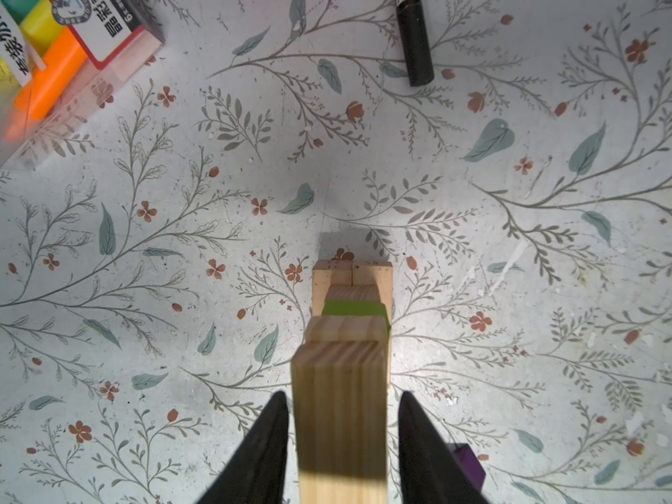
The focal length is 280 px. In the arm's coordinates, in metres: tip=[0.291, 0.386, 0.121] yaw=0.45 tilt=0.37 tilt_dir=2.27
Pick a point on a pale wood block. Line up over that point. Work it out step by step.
Pale wood block: pixel (337, 371)
Going straight down, the gripper lands at: (340, 407)
Gap right in the image ≈ 0.000 m
Gap up in the image ≈ 0.018 m
Image right, in the arm's axes = (cos(yaw), sin(yaw)) = (cos(0.45), sin(0.45)) = (0.900, 0.435)
Image up, in the arm's axes = (-sin(yaw), cos(yaw)) = (-0.435, 0.900)
Move = gap right × image right + gap up × image up = 0.000 × (0.900, 0.435) + 0.018 × (-0.435, 0.900) = (-0.008, 0.016) m
Goal = tip + move = (0.291, 0.386) + (-0.008, 0.016) = (0.283, 0.402) m
Distance to move = √((-0.008)² + 0.016²) = 0.018 m
Lined up before moving (within 0.02 m)? 0.018 < 0.02, so yes
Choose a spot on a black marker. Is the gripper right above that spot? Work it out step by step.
Black marker: pixel (415, 37)
Going straight down, the gripper lands at: (340, 407)
Gap right in the image ≈ 0.036 m
Gap up in the image ≈ 0.157 m
Image right, in the arm's axes = (cos(yaw), sin(yaw)) = (cos(0.45), sin(0.45)) = (0.900, 0.435)
Image up, in the arm's axes = (-sin(yaw), cos(yaw)) = (-0.435, 0.900)
Move = gap right × image right + gap up × image up = 0.036 × (0.900, 0.435) + 0.157 × (-0.435, 0.900) = (-0.036, 0.157) m
Goal = tip + move = (0.291, 0.386) + (-0.036, 0.157) = (0.255, 0.543) m
Distance to move = √((-0.036)² + 0.157²) = 0.161 m
Lined up (within 0.02 m)? 0.161 ≥ 0.02, so no
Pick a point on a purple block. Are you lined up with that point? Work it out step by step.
Purple block: pixel (465, 452)
Going straight down, the gripper lands at: (340, 407)
Gap right in the image ≈ 0.083 m
Gap up in the image ≈ -0.104 m
Image right, in the arm's axes = (cos(yaw), sin(yaw)) = (cos(0.45), sin(0.45)) = (0.900, 0.435)
Image up, in the arm's axes = (-sin(yaw), cos(yaw)) = (-0.435, 0.900)
Move = gap right × image right + gap up × image up = 0.083 × (0.900, 0.435) + (-0.104) × (-0.435, 0.900) = (0.120, -0.057) m
Goal = tip + move = (0.291, 0.386) + (0.120, -0.057) = (0.411, 0.329) m
Distance to move = √(0.120² + (-0.057)²) = 0.133 m
Lined up (within 0.02 m)? 0.133 ≥ 0.02, so no
